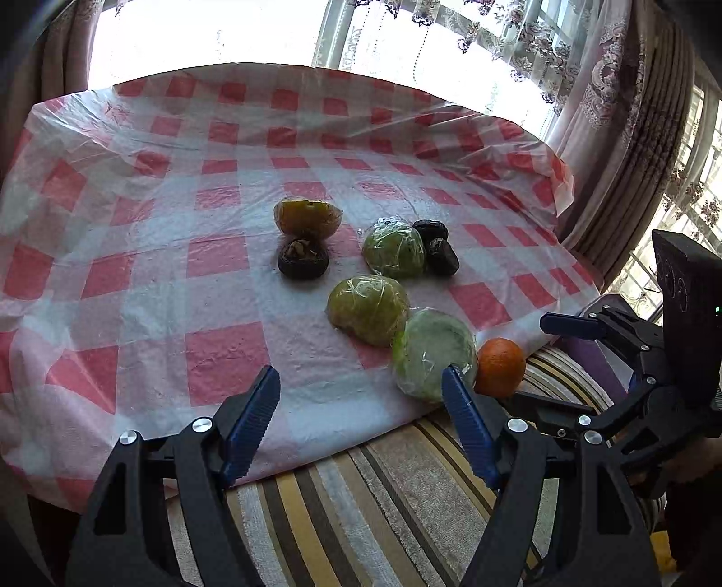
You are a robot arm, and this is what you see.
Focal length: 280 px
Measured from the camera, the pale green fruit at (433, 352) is 16.1 centimetres away.
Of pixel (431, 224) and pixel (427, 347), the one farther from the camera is pixel (431, 224).
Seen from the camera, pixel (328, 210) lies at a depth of 21.9 centimetres.
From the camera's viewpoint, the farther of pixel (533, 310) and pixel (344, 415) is pixel (533, 310).
